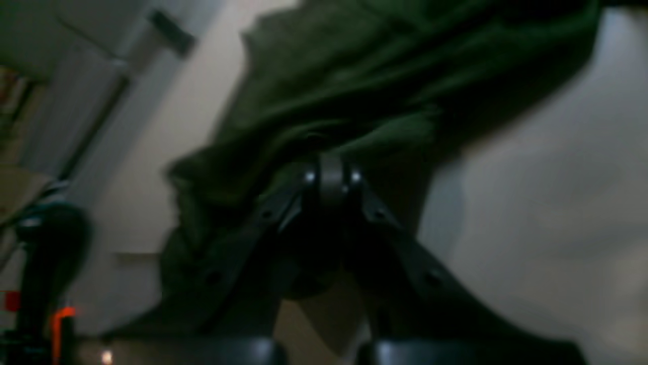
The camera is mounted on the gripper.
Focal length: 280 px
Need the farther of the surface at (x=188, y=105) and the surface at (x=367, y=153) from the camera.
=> The surface at (x=188, y=105)
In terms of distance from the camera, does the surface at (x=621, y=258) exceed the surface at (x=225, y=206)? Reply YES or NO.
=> NO
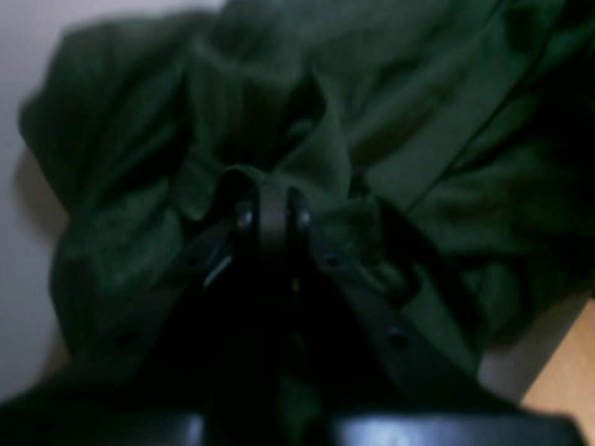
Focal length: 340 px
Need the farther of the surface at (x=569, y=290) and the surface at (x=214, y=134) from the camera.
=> The surface at (x=569, y=290)
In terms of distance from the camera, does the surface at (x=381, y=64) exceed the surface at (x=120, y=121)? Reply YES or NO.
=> YES
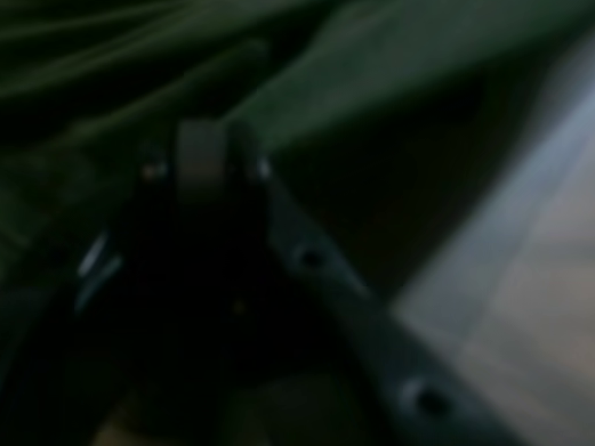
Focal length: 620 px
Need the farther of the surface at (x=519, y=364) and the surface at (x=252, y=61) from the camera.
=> The surface at (x=252, y=61)
